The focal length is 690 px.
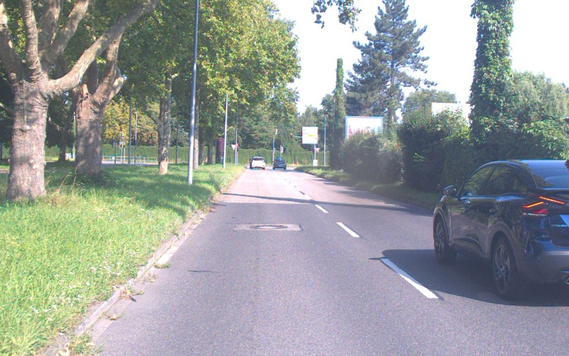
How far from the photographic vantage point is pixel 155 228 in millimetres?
11790

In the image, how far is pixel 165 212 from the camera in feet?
48.6

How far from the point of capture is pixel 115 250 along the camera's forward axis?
28.8 feet

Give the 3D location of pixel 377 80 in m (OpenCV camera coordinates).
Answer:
(9.91, -9.90, 73.74)

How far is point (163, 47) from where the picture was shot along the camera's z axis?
28.5 meters

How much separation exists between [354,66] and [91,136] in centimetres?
5673

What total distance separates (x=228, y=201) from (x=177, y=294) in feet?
51.9

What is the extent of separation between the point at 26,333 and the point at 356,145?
4164 cm

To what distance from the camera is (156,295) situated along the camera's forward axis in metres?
7.87

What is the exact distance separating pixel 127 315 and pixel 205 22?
86.7ft

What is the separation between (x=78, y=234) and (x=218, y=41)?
2488cm

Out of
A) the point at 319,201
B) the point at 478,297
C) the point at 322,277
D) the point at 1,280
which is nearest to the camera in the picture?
the point at 1,280

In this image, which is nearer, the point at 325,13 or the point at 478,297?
the point at 478,297

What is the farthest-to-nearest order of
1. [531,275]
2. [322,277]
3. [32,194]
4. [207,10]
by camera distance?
[207,10] → [32,194] → [322,277] → [531,275]

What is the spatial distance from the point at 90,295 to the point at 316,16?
17.9 meters

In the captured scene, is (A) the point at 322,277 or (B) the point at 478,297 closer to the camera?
(B) the point at 478,297

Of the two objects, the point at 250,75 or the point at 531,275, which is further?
the point at 250,75

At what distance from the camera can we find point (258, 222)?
1670cm

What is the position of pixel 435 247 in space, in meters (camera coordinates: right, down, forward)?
(2.69, 1.17, 12.39)

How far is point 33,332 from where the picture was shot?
501cm

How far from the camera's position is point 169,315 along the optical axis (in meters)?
6.75

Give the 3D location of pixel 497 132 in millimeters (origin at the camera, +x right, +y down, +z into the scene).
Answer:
(5714, -1172, 18628)

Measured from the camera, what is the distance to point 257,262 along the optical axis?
10412mm
